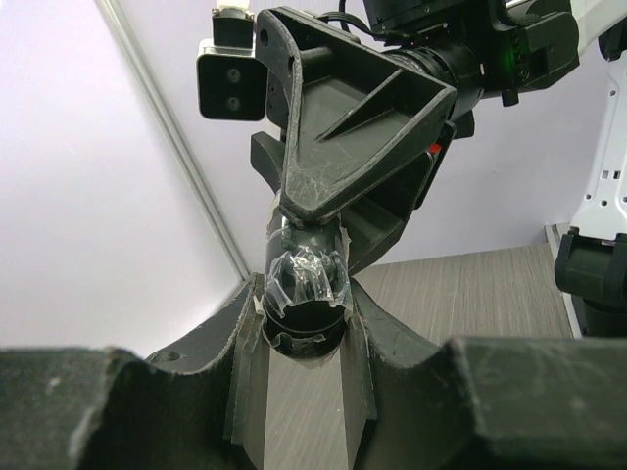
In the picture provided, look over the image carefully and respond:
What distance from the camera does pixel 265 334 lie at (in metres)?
0.111

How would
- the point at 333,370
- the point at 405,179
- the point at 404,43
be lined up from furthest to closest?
the point at 333,370
the point at 404,43
the point at 405,179

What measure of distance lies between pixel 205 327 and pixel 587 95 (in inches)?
28.09

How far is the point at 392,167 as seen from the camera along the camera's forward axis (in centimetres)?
13.6

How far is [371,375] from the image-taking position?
0.060 m

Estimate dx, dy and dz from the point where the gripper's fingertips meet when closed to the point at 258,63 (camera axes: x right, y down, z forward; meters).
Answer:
(-0.030, -0.122, 0.079)

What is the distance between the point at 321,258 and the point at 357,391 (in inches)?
1.49

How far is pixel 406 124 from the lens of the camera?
14.8 cm

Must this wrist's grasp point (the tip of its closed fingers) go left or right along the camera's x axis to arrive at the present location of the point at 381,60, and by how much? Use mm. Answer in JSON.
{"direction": "right", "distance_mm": 30}

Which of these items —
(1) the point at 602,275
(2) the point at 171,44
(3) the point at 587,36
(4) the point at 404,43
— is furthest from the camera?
(2) the point at 171,44

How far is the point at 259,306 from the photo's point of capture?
0.107 metres

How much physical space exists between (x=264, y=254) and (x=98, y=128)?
46.4cm

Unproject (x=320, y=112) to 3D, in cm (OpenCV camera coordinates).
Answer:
(0.2, -4.7, 14.5)

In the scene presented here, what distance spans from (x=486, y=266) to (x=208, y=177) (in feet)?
2.153

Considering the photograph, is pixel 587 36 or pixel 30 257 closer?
pixel 587 36

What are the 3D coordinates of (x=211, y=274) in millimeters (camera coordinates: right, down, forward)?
(-260, 95, 969)

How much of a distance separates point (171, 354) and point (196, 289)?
890 mm

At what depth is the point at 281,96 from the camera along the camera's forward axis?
0.690 ft

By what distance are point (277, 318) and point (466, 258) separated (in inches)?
27.75

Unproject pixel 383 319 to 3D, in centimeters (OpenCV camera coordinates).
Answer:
(1.8, 2.1, 9.8)

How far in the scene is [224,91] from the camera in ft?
0.777

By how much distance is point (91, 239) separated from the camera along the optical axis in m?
0.713

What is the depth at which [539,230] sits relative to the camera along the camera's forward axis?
2.346ft

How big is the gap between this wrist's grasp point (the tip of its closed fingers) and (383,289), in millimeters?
618

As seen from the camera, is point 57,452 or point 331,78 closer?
point 57,452

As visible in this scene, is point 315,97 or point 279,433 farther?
point 279,433

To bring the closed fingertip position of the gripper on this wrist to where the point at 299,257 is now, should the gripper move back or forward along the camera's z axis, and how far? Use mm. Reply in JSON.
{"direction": "back", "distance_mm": 44}
